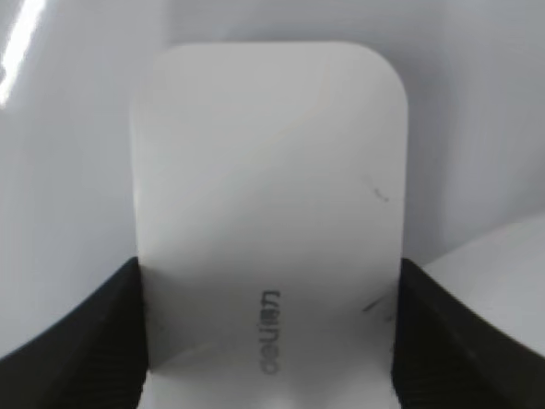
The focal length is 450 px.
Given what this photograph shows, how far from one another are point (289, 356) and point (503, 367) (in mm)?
51

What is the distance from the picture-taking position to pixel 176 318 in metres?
0.109

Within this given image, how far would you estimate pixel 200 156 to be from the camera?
100 millimetres

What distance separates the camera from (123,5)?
12.0cm

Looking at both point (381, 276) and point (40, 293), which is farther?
point (40, 293)

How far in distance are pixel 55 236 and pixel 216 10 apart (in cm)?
8.7

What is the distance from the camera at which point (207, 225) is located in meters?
0.103

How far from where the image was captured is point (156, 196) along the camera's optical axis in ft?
0.335

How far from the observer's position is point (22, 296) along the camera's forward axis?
157mm

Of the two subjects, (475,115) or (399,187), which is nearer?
(399,187)

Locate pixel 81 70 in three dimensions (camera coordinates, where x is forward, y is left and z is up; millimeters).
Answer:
(127, 54, 38)

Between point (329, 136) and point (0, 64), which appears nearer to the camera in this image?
point (329, 136)

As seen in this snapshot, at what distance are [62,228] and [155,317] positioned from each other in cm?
5.6

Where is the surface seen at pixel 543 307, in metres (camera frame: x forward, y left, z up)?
(0.139, -0.082, -0.031)

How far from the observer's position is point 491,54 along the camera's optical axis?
0.380ft

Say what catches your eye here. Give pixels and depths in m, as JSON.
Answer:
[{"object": "eraser", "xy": [269, 199], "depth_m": 0.101}]

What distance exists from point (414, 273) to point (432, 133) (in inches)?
1.62

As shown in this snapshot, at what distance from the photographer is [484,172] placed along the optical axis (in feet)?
0.415
